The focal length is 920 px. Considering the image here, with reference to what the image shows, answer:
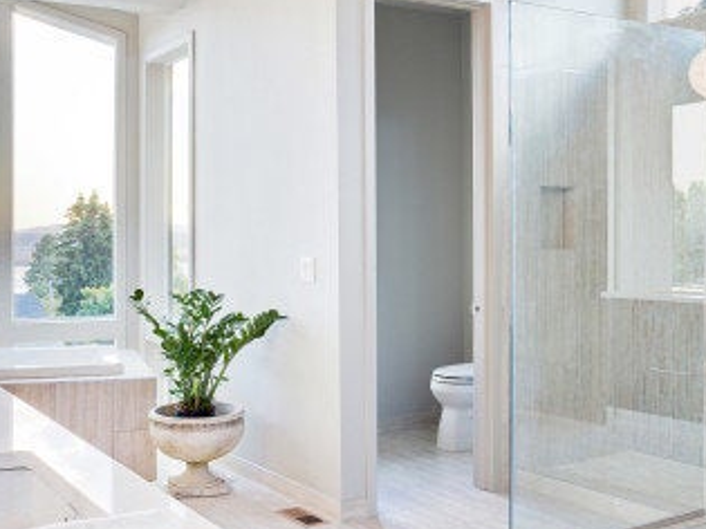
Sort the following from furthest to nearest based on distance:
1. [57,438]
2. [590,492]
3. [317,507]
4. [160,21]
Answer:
[160,21] → [317,507] → [590,492] → [57,438]

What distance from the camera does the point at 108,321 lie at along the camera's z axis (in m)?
5.94

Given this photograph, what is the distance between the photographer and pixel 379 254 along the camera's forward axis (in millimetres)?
5670

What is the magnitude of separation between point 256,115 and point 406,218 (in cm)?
169

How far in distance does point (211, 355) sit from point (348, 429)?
2.43 feet

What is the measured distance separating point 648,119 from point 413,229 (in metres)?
2.74

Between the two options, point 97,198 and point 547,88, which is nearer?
point 547,88

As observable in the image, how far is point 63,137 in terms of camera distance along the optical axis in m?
5.78

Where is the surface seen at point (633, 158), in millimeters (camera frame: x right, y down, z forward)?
(948, -361, 3227)

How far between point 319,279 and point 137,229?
7.86ft

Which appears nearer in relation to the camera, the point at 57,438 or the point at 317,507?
the point at 57,438

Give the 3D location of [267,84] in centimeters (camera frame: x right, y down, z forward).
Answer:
(-40, -83, 425)

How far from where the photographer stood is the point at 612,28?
3.27 m

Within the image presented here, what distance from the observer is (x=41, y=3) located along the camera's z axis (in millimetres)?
5650

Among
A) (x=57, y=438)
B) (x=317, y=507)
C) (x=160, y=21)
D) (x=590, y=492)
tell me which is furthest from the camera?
(x=160, y=21)

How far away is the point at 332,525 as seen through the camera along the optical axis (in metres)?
3.68

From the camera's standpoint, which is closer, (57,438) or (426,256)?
(57,438)

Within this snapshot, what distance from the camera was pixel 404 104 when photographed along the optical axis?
18.9ft

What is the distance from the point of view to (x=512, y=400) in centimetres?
341

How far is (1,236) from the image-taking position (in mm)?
5586

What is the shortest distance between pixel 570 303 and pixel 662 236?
1.53 feet

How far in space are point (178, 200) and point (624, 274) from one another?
10.4ft

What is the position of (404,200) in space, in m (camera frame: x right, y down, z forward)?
(0.31, -0.39, 5.77)
